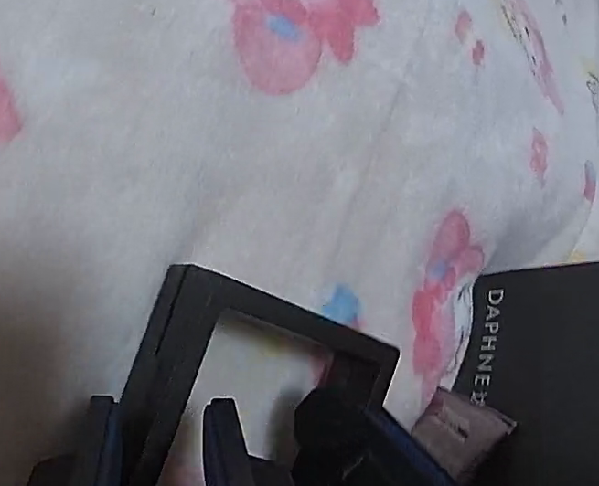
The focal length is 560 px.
### Can you see a brown sachet? Return a boolean.
True

### What is the distance between the camera and the surface at [223, 184] in mm?
138 mm

